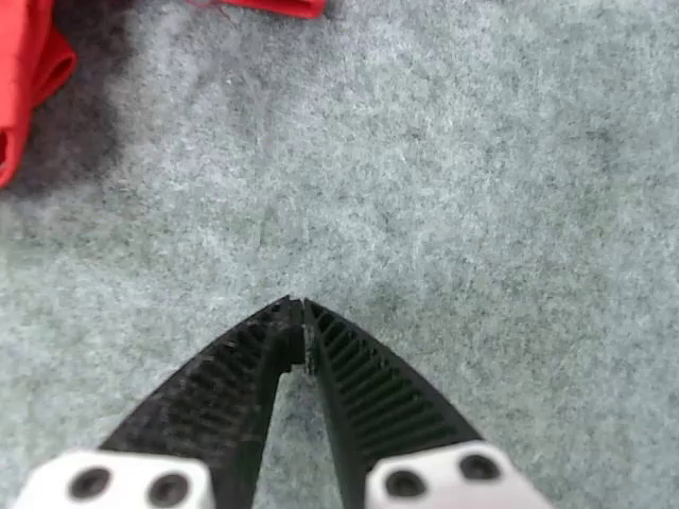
Distance of the spot at (274, 271) from the lens in inches? Tell me briefly.
=> Its depth is about 6 inches.
How far into the scene is the spot at (570, 49), counting from the camera in inches? Tell me briefly.
=> About 6 inches.
Which is nearer in depth, the spot at (517, 242) or the spot at (404, 488)? Tell me briefly.
=> Pretty sure it's the spot at (404, 488).
distance from camera to the spot at (46, 69) in inches? Tell me briefly.
=> It's about 5 inches away.
Looking at this photo, what's the depth of the spot at (185, 238) in inches? Tell me briefly.
=> 6 inches or so.
how far apart the spot at (185, 238) and the spot at (517, 242)
Give it in inches. Tell me briefly.
=> Looks like 4 inches.
camera to the spot at (519, 210) distance pls
Give it in inches. Tell me briefly.
=> The depth is 6 inches.
